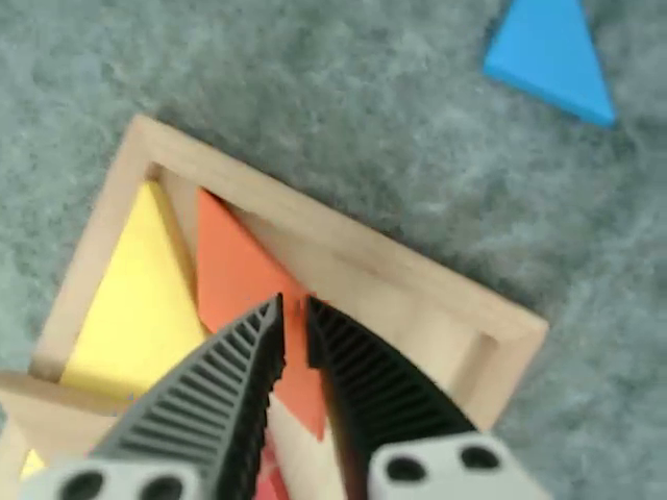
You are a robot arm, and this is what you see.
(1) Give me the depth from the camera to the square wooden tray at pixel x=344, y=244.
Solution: Around 116 millimeters.
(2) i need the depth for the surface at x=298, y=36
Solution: Around 118 millimeters.
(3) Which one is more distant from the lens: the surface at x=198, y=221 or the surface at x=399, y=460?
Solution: The surface at x=198, y=221.
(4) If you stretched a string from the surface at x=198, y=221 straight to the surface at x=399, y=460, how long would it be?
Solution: Around 73 millimeters.
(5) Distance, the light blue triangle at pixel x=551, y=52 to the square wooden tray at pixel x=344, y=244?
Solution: Around 63 millimeters.
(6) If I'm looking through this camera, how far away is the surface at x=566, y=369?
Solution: Around 120 millimeters.
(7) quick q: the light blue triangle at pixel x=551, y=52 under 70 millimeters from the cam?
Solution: No.
